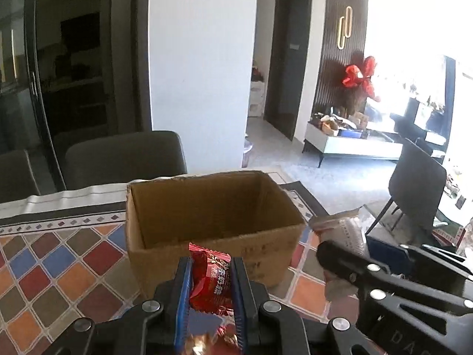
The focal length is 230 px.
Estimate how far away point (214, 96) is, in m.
1.23
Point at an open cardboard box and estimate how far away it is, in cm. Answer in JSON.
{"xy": [213, 209], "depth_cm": 41.1}
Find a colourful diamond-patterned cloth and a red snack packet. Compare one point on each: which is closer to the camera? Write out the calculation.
Colourful diamond-patterned cloth: at (39, 269), depth ≈ 36.5 cm
Red snack packet: at (212, 284), depth ≈ 10.5 cm
Depths: 10.5 < 36.5
Answer: red snack packet
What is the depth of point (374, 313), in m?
0.07
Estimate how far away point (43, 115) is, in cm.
108.7
